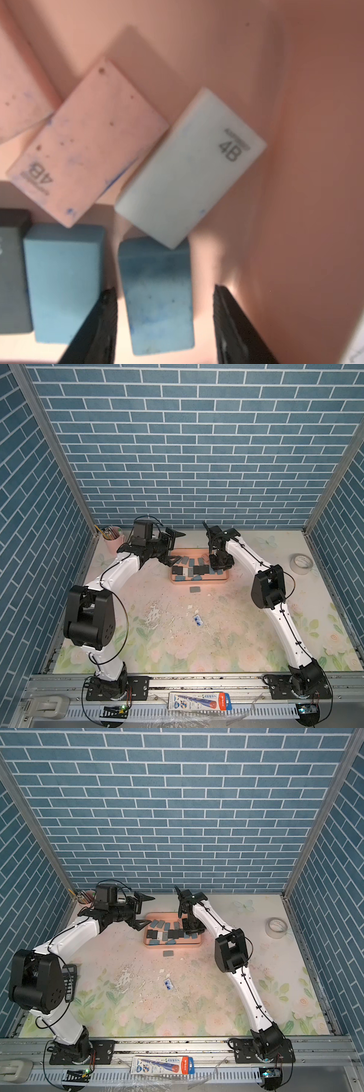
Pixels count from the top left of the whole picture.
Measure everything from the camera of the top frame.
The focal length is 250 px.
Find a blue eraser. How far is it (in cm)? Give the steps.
Location: (156, 302)
Edges: (124, 297), (192, 293)
Size in the image = √((192 − 124)² + (297 − 293)²) = 68 px
Physical size ≈ 2.4 cm
Distance = focal length × physical size / size in the image = 250 × 2.4 / 68 = 8.8 cm
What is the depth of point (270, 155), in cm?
8.4
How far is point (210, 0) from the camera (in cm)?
6.9
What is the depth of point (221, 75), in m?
0.075
